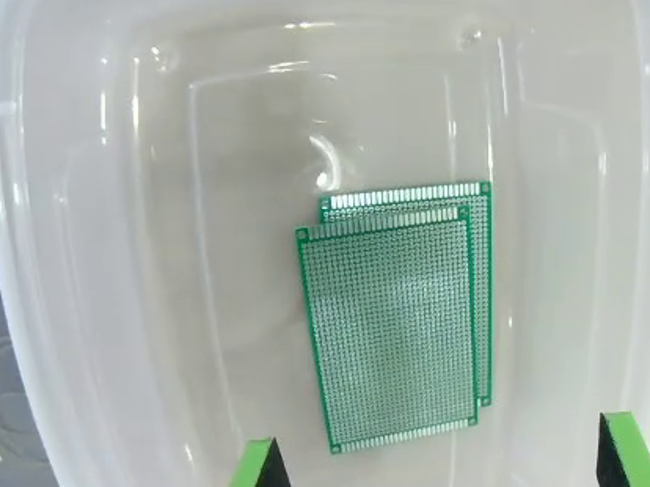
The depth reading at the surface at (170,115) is 9.3 in.
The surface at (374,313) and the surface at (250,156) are 3.7 in apart.
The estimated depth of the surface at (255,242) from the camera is 10.1 in.
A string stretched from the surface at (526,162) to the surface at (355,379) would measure 5.3 in.
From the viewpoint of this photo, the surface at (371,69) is 9.5 in away.
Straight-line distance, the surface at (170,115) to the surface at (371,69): 3.5 in.
